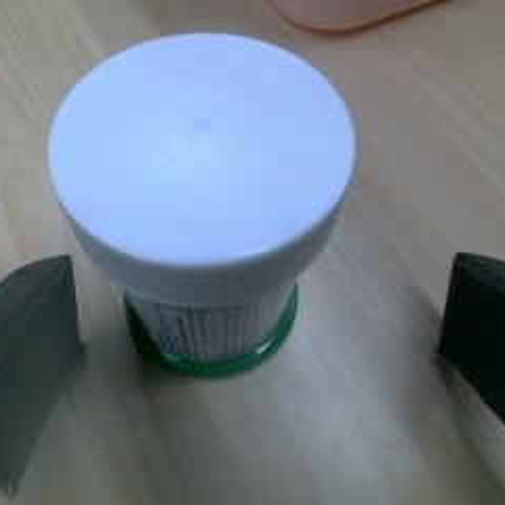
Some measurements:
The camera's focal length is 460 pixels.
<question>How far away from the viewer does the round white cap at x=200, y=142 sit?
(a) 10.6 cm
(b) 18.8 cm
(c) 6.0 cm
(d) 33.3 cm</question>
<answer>(c)</answer>
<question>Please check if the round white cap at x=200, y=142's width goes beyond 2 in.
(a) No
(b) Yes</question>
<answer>(a)</answer>
